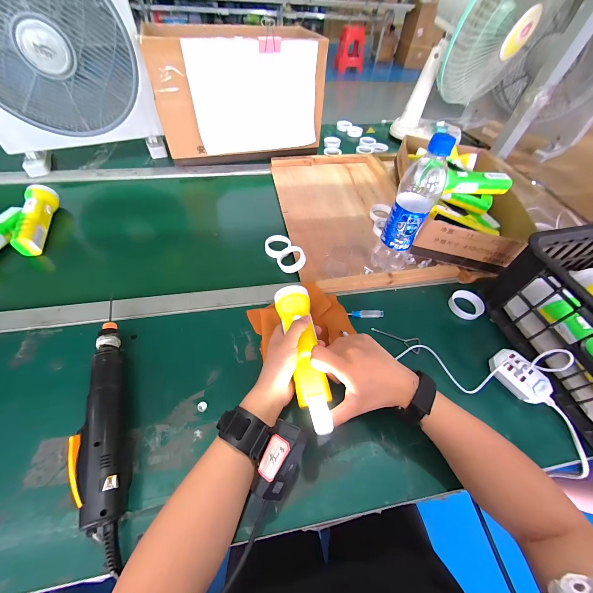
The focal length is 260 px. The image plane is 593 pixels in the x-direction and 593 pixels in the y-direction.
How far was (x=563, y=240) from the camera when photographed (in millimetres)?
412

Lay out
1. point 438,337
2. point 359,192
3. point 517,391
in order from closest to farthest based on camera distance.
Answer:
1. point 517,391
2. point 438,337
3. point 359,192

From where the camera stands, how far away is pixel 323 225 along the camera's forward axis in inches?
23.08

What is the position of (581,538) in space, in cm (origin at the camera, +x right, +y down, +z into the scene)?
(26.8, 22.7, 24.4)

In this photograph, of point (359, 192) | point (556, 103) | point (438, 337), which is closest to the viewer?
point (438, 337)

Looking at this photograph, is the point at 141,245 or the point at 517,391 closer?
the point at 517,391

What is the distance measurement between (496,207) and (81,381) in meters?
0.817

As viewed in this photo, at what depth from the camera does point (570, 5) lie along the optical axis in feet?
2.148

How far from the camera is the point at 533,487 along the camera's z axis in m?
0.263

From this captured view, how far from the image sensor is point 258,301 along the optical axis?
1.504 ft

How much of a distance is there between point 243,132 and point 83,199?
0.505 m

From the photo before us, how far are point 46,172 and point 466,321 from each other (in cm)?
104.6

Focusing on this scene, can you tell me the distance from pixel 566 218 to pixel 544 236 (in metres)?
0.255

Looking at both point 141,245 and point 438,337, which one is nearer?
point 438,337

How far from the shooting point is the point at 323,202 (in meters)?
0.644

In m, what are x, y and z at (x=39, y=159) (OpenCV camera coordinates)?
(-0.664, -0.354, 0.671)

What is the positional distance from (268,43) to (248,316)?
60.9 centimetres

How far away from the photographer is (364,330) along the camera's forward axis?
1.431 feet

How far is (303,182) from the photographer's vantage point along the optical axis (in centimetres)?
70.3

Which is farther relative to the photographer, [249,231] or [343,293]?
[249,231]

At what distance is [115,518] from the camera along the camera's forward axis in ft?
0.861

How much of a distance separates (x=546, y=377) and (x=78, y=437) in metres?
0.612

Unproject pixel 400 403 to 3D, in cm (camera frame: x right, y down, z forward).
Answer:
(11.7, 12.0, 29.2)
